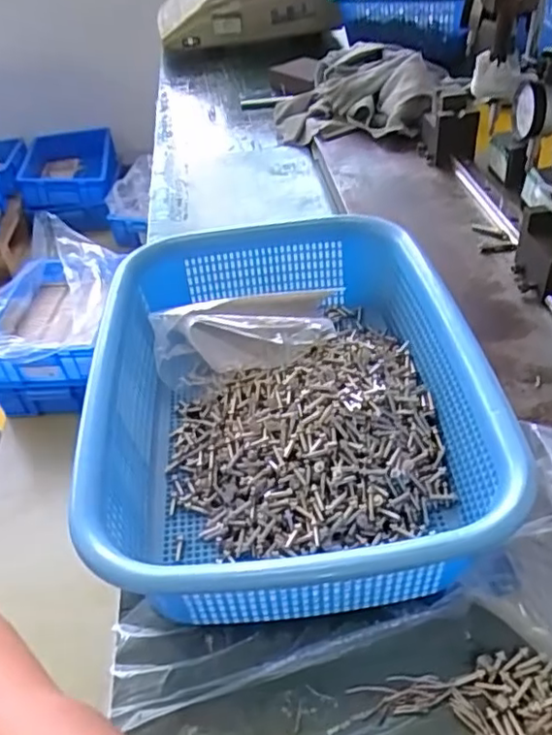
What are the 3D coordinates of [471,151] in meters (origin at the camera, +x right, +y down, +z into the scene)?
(0.195, -0.215, 0.626)

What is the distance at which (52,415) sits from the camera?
61.92 inches

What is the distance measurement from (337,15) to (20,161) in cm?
201.0

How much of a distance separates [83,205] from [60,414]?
3.407ft

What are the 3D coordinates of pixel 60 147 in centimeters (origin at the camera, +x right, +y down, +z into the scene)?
(-88.5, -90.2, 257.7)

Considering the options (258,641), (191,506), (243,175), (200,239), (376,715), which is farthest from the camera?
(243,175)

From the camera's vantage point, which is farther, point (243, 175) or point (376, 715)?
point (243, 175)

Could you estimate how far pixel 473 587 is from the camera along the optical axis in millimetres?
286

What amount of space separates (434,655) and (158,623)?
5.14 inches

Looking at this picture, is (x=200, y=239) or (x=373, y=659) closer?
(x=373, y=659)

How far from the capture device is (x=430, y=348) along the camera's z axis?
15.83 inches

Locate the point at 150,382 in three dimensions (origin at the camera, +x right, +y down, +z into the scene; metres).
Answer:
(-0.086, 0.010, 0.431)

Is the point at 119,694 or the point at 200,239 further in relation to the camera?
the point at 200,239

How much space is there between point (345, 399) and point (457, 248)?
0.765 feet

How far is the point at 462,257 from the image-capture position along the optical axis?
51.5cm

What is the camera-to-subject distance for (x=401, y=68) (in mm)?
698

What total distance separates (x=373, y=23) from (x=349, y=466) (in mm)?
800

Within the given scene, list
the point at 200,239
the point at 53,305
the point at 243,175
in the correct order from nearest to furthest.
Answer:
the point at 200,239, the point at 243,175, the point at 53,305

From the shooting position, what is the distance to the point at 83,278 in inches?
64.70

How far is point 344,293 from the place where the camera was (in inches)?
18.81

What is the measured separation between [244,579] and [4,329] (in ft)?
4.987

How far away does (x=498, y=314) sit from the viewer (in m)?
0.445

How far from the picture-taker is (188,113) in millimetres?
896
